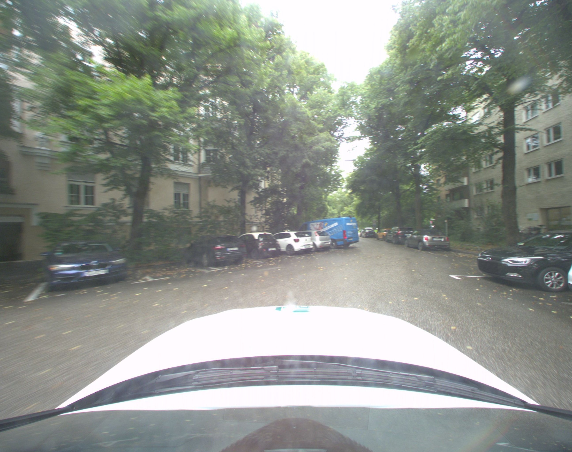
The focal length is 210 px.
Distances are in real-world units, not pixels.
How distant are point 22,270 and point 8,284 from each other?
2960 millimetres

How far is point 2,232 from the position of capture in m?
17.2

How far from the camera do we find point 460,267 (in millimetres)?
8091

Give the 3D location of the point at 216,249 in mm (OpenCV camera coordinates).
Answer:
(-3153, 1031, 9215)

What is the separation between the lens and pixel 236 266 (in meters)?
9.33

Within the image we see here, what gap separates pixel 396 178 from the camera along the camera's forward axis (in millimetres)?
26228

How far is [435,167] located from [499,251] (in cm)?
1065

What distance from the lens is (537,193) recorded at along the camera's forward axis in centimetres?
1849

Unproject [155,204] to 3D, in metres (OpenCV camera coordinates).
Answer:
(-10.64, -1.60, 16.90)

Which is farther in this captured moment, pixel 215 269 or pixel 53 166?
pixel 53 166

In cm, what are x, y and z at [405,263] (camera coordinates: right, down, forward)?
(490, 163, 910)

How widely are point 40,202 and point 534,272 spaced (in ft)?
73.1

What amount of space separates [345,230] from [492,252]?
928cm

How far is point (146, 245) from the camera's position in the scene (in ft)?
36.6

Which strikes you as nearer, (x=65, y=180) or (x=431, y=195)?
(x=65, y=180)

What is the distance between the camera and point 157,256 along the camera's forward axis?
38.4 ft

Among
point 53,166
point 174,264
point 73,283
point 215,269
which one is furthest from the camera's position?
point 53,166

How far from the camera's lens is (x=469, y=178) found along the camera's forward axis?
2701 cm

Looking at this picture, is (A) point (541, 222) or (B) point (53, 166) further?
(A) point (541, 222)

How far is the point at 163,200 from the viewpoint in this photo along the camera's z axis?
17.3m

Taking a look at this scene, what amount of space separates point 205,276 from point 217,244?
222 centimetres

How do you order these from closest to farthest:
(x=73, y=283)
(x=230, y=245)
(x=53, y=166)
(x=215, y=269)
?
(x=73, y=283) → (x=215, y=269) → (x=230, y=245) → (x=53, y=166)

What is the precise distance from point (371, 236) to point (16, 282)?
34.5 m
